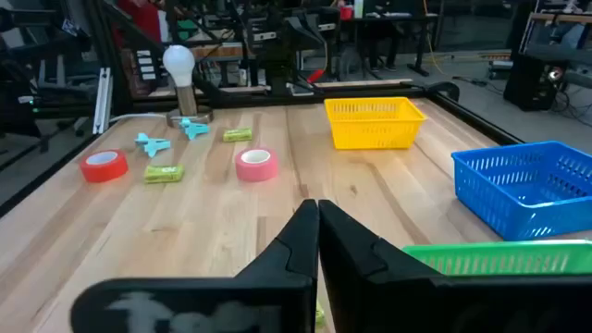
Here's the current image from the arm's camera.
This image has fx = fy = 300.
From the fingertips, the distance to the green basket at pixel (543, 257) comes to 22.4 cm.
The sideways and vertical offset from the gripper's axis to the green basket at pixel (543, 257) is 18.2 cm to the right and 9.2 cm down.
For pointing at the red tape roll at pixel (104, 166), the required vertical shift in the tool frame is down.
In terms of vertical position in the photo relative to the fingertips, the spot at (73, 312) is further down.
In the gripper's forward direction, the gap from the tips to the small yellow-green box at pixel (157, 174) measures 30.1 cm.
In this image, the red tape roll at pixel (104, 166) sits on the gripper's left.
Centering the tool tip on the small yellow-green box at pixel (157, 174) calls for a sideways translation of 20.6 cm to the left.
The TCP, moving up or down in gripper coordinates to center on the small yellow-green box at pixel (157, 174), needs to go 10.9 cm down.
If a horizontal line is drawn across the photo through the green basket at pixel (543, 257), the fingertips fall above it.
